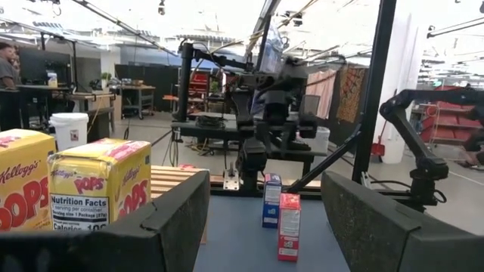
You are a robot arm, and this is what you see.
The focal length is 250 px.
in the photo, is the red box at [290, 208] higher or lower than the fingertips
The red box at [290, 208] is lower in the photo.
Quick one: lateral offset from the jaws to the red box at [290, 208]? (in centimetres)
Looks like 7.8 cm right.
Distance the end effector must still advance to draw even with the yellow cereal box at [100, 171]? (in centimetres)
Roughly 3.5 cm ahead of the tips.
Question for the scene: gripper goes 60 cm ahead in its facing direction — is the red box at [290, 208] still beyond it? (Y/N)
N
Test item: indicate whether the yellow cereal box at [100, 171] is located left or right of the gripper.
Looks like left.
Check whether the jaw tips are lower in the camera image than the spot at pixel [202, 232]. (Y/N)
N.
